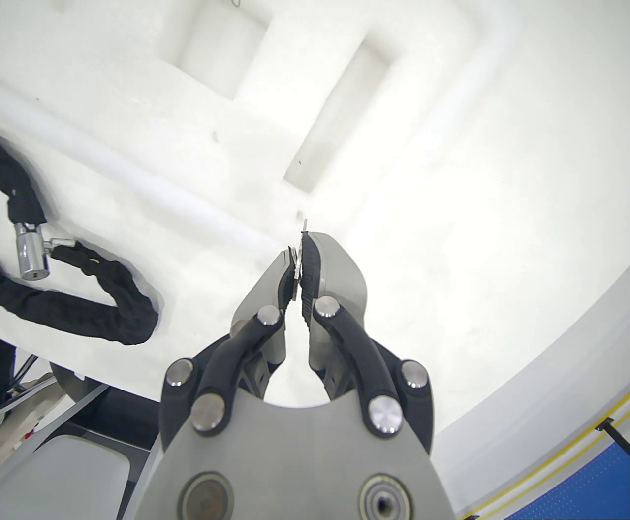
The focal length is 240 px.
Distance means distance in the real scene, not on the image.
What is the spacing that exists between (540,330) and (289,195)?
0.34 meters

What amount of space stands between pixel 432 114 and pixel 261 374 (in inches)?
6.68

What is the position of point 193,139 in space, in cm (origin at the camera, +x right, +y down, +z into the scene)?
(-7.1, -7.1, 14.4)

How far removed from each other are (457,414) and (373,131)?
1.353 ft

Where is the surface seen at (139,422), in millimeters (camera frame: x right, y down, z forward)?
(-425, 434, 569)

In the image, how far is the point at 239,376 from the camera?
0.07m

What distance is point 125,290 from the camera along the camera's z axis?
202 mm

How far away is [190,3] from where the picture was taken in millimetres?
117

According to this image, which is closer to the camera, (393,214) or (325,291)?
(325,291)

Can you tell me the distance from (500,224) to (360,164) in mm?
156

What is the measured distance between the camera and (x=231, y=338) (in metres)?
0.08

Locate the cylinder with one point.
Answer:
[30, 257]

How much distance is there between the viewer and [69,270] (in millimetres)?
219

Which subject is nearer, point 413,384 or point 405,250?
point 413,384

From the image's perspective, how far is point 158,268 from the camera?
22.0 cm

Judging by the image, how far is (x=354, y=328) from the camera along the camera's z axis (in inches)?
2.98

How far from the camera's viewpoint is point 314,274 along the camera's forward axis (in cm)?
9.4

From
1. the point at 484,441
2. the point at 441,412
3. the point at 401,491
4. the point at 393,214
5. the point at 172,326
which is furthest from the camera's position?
the point at 484,441
